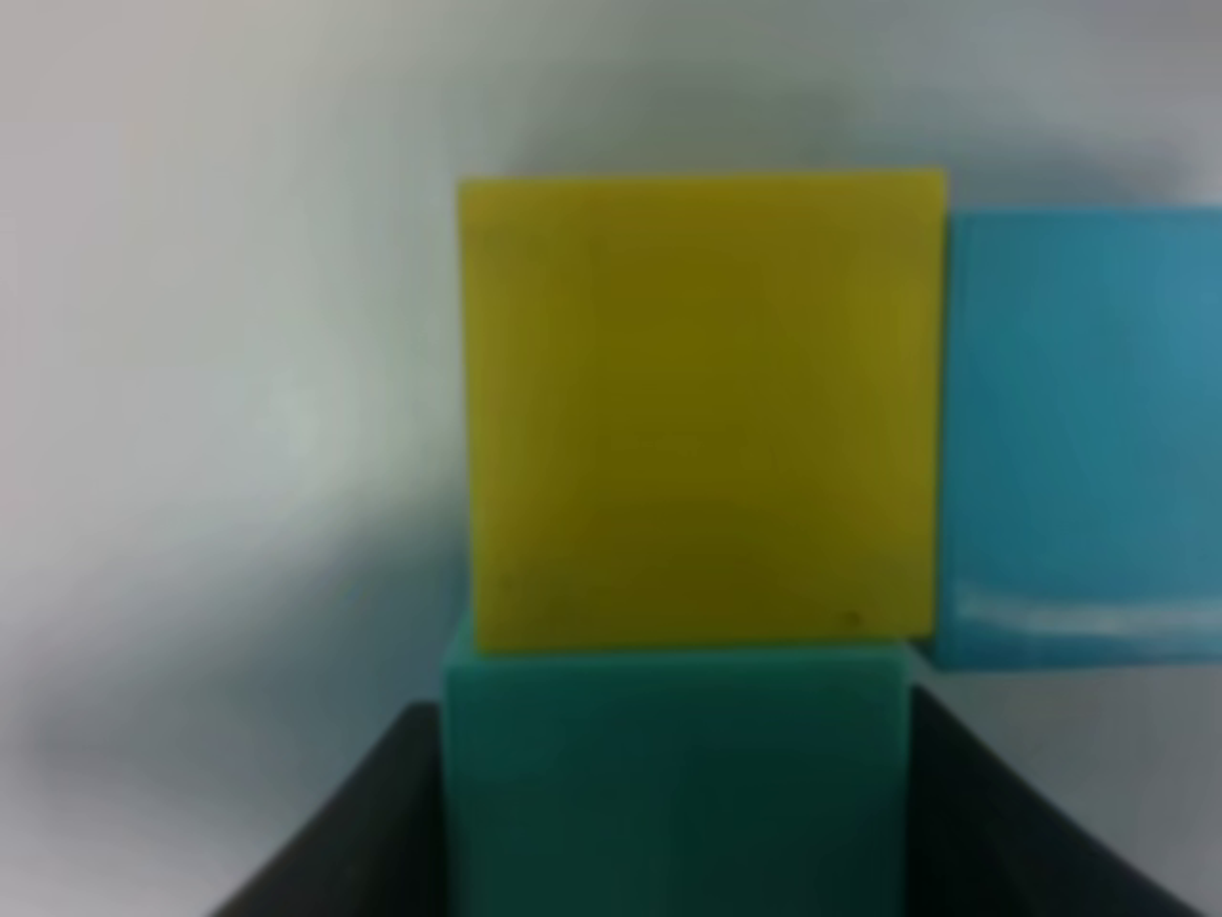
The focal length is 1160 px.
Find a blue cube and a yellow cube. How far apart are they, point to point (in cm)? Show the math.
Blue cube: pixel (1079, 430), depth ~ 10.7 cm
Yellow cube: pixel (697, 402), depth ~ 10.4 cm
Difference in the image plane ~ 3.5 cm
Depth difference = 10.7 - 10.4 = 0.3 cm
Total distance = sqrt(difference in the image plane**2 + depth difference**2) = sqrt(3.5**2 + 0.3**2) = 3.5 cm
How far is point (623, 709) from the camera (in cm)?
10.8
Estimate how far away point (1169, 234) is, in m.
0.105
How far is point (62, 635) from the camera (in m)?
0.137
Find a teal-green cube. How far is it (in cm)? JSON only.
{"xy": [678, 767], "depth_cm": 11.0}
